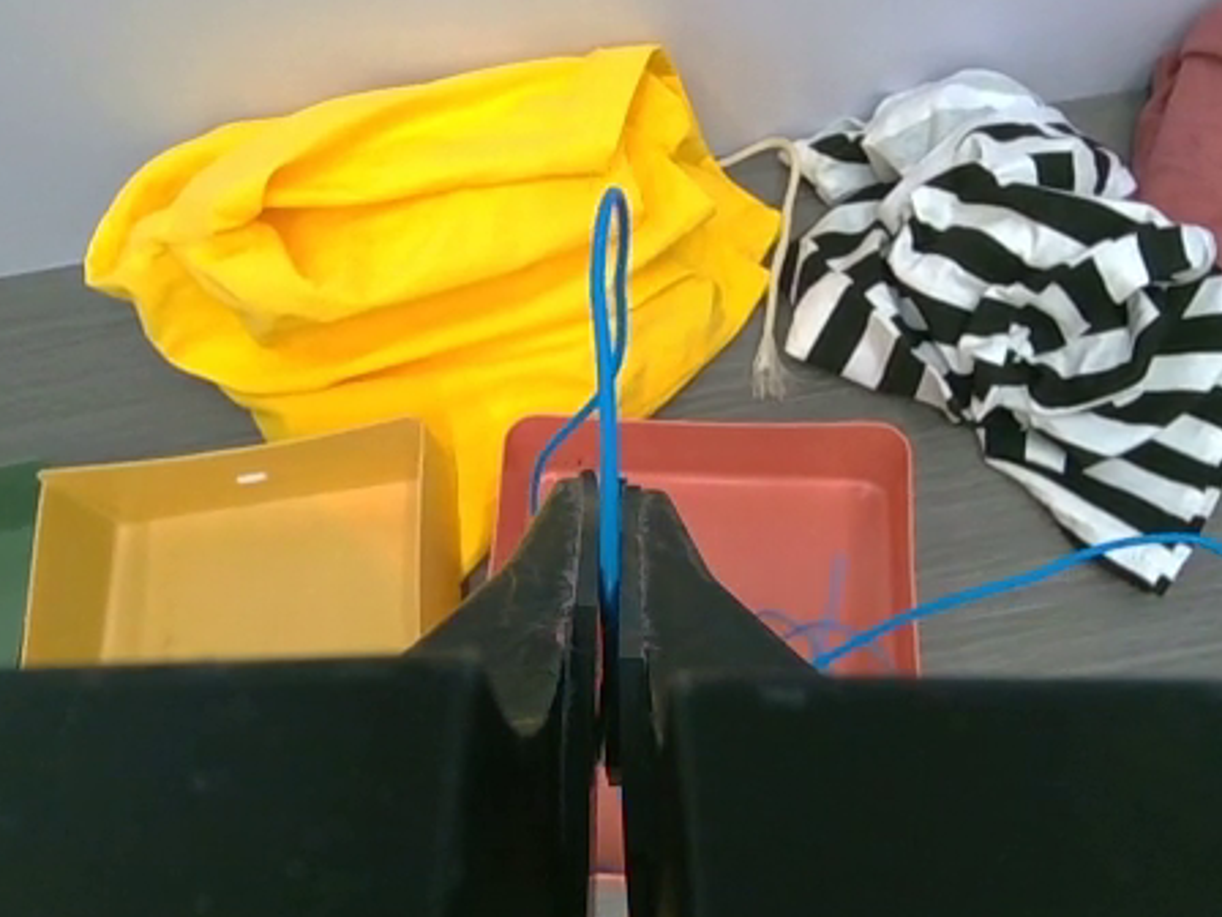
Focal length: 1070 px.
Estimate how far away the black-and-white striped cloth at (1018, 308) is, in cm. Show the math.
True size ≈ 15.5 cm
Edge pixels: (950, 415), (1117, 156)
Size in the image = √((1117 − 950)² + (415 − 156)²) = 308 px
Distance = focal length × true size / size in the image = 1070 × 15.5 / 308 = 53.8 cm
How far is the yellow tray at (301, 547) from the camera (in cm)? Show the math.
True size ≈ 18.9 cm
Edge pixels: (32, 559), (454, 532)
Size in the image = √((454 − 32)² + (559 − 532)²) = 423 px
Distance = focal length × true size / size in the image = 1070 × 18.9 / 423 = 47.8 cm
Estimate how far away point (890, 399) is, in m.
0.543
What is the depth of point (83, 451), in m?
0.572
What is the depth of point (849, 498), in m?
0.518
